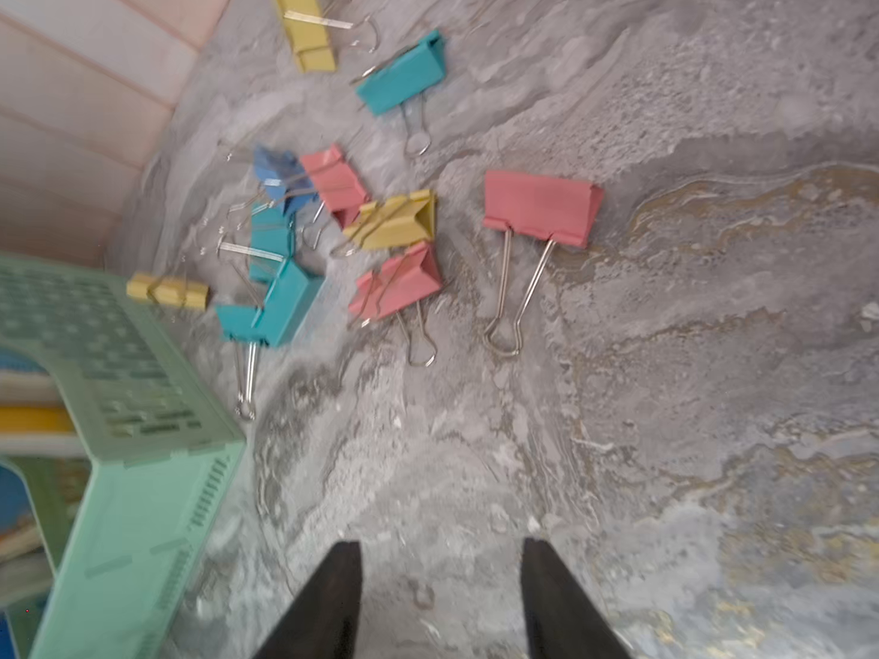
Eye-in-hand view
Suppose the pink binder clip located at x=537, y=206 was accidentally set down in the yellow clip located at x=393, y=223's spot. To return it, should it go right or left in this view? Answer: right
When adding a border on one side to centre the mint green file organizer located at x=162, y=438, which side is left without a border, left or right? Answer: right
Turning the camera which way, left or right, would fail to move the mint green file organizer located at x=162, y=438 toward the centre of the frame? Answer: right
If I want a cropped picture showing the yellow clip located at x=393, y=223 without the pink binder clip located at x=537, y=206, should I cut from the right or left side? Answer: right
